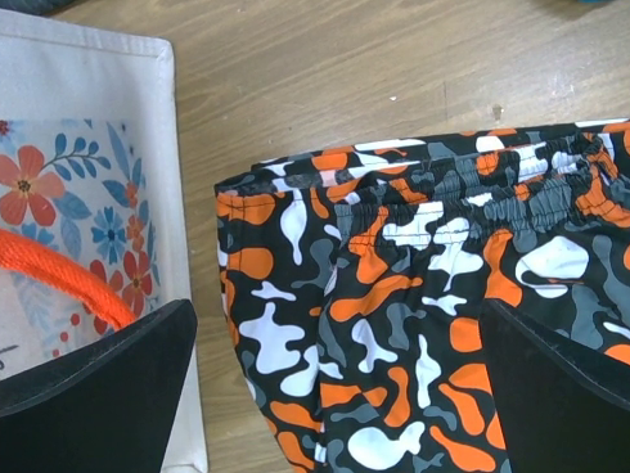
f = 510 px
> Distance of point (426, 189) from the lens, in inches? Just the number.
12.6
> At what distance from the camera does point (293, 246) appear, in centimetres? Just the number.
35.2
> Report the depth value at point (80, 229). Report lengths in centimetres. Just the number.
28.3
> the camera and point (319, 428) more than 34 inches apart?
No.
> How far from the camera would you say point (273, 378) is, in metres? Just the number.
0.360
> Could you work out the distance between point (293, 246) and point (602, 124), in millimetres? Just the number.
211
